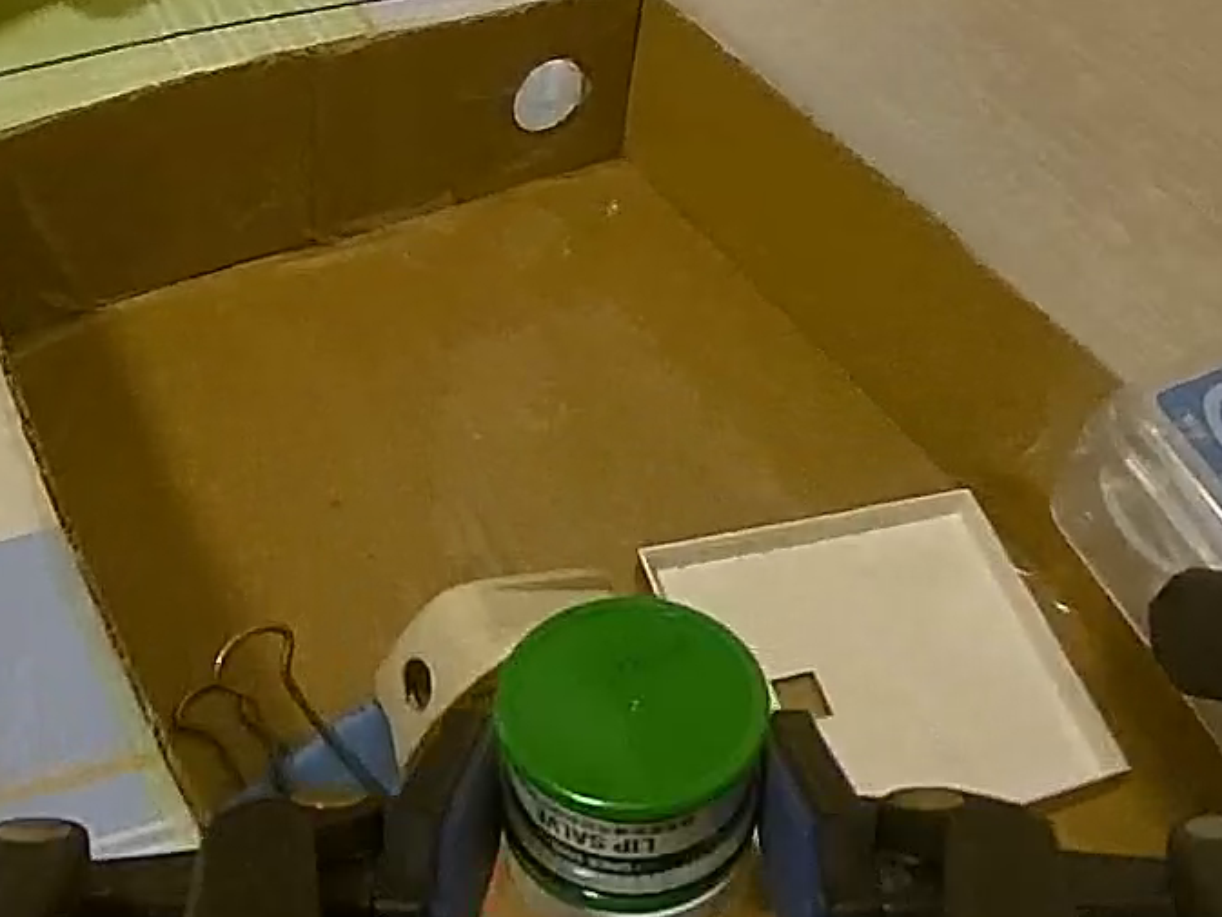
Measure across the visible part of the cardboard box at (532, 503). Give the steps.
Actual span ≈ 22.7 cm
Edges: (109, 629), (1073, 343)
Span in the image = √((1073 - 109)² + (629 - 343)²) = 1006 px
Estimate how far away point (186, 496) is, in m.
0.310
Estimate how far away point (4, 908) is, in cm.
8.0
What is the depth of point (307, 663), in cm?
28.3
